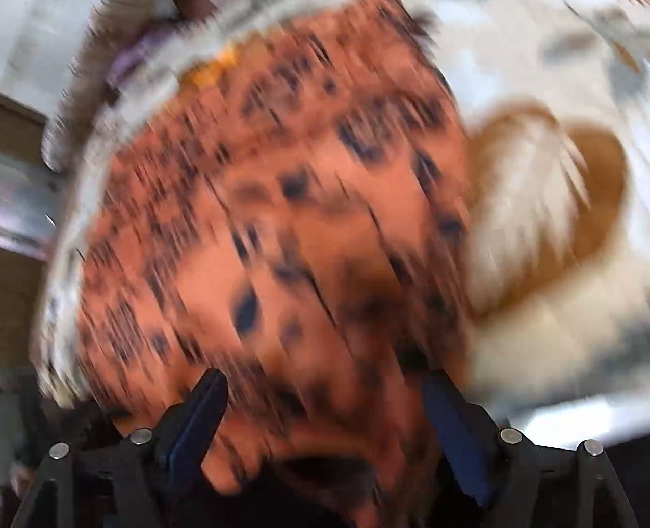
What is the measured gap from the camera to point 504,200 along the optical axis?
0.14m

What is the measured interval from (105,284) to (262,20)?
0.42m

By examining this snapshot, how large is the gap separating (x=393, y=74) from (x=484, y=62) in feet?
0.23

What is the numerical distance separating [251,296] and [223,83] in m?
0.24

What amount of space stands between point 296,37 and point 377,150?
0.19 meters

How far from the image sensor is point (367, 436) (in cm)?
14.5

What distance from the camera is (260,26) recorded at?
0.35 m

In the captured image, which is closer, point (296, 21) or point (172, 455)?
point (172, 455)

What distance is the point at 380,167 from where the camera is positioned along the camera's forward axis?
0.17 m

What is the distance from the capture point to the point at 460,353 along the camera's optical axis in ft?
0.44

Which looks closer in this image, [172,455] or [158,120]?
[172,455]

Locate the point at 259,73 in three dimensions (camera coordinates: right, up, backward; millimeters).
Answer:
(-61, 182, -254)

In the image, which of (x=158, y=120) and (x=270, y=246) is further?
(x=158, y=120)

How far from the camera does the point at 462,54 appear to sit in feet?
0.59

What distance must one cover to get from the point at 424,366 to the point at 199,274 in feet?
0.47

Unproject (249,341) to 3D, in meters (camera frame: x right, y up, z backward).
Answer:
(-0.045, -0.045, -0.177)

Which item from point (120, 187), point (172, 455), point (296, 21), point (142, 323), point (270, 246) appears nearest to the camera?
point (172, 455)

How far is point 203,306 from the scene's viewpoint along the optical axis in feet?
0.60

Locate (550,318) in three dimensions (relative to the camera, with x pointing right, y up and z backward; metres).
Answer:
(0.106, -0.023, -0.117)

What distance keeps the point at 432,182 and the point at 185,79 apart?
0.42 metres

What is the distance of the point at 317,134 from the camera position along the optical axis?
195mm

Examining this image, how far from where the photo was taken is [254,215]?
18.2 centimetres

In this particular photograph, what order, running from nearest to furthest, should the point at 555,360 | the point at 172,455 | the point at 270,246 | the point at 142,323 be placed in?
the point at 172,455 < the point at 555,360 < the point at 270,246 < the point at 142,323
